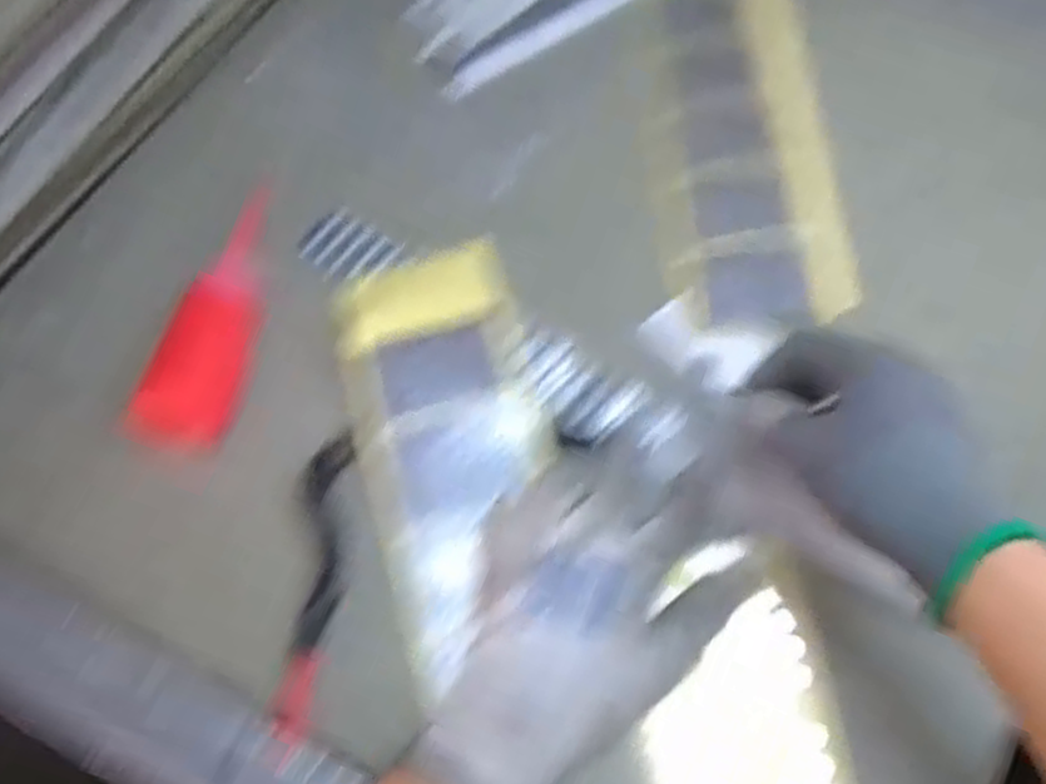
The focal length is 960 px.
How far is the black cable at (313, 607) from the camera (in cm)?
46.9
